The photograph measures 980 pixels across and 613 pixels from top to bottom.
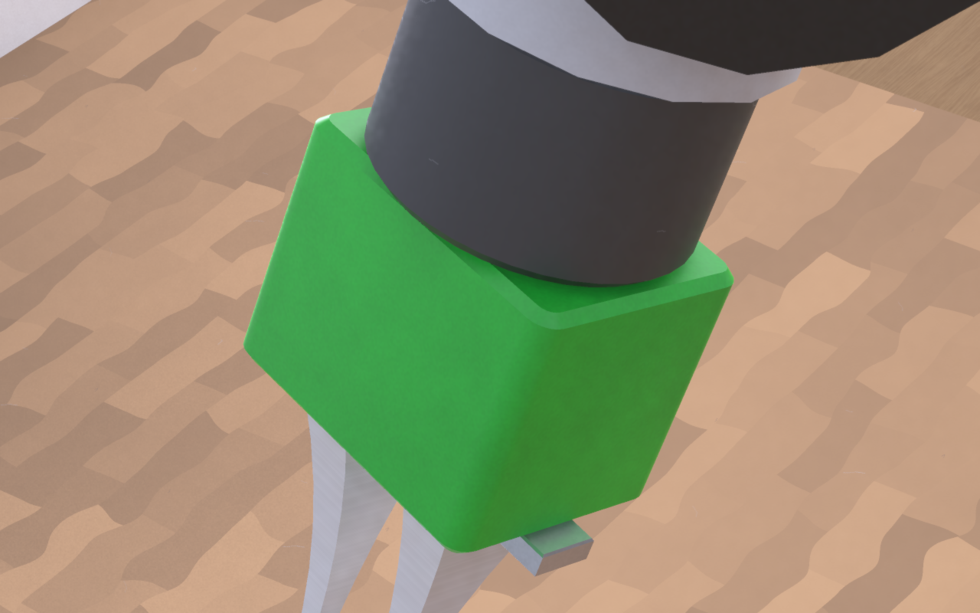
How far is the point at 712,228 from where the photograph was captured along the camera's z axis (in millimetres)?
1253

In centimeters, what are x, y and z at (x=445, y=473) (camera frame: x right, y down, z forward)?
(-0.9, 3.3, 54.0)

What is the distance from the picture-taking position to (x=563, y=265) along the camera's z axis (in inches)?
20.47

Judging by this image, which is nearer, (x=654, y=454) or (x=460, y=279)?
(x=460, y=279)

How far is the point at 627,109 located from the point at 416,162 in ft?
0.147

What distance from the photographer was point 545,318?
516 millimetres

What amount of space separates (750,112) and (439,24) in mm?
64

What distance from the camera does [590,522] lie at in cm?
109.6

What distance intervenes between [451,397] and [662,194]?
0.059 m

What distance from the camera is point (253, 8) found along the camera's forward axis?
1433mm

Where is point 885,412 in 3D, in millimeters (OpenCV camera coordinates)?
(166, 45, 1141)

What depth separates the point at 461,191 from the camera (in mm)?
517

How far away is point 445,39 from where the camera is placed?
51.1 centimetres

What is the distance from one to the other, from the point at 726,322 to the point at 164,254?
0.265 meters

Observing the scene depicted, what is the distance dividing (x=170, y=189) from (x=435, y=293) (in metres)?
0.784

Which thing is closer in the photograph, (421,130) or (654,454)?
(421,130)

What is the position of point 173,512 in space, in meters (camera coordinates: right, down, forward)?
(-0.130, 0.084, 1.115)

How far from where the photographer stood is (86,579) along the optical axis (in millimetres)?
1085

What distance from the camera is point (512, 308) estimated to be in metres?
0.519

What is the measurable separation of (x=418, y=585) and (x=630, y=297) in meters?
0.091
